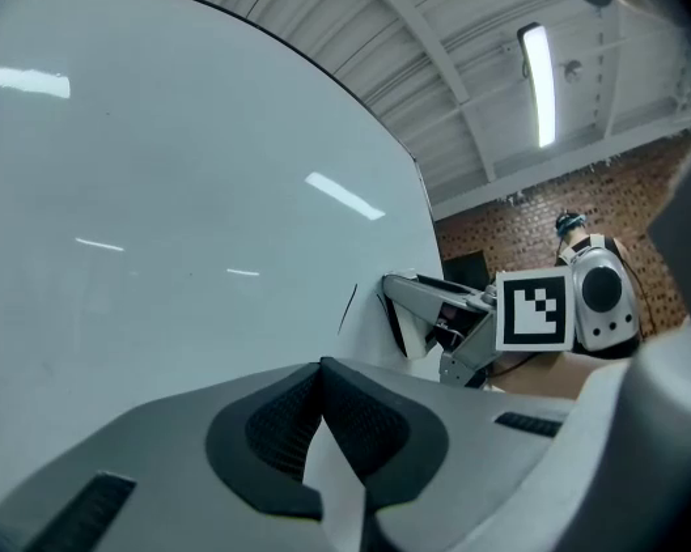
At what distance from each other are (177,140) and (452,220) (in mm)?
2715

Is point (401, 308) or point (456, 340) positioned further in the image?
point (401, 308)

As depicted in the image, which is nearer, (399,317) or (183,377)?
(183,377)

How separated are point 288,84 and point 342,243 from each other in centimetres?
24.5

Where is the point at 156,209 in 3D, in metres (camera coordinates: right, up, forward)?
(-0.114, 0.040, 0.085)

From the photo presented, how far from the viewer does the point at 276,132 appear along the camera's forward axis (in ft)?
0.556

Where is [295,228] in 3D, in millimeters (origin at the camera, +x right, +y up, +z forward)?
(-44, 42, 168)

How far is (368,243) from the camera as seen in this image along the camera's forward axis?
253 mm

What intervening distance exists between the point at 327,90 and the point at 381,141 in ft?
0.525

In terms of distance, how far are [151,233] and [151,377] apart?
8.3 centimetres

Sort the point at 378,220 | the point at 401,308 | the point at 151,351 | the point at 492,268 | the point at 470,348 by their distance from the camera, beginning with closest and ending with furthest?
the point at 151,351 → the point at 470,348 → the point at 401,308 → the point at 378,220 → the point at 492,268

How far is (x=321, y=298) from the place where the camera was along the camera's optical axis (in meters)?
0.176

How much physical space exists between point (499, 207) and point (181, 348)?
272.0 centimetres

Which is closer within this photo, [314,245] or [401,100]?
[314,245]

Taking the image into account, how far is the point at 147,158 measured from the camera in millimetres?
79

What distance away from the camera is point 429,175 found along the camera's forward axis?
2172 millimetres

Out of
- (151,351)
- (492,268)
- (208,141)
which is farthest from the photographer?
(492,268)

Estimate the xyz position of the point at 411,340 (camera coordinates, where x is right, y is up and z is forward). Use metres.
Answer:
(0.082, -0.080, 0.238)

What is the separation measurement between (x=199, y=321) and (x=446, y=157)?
2521 millimetres

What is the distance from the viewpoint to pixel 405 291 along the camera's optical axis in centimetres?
21.4

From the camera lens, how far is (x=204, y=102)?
111 millimetres

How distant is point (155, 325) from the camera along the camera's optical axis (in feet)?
0.255

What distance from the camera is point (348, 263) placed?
0.705 ft
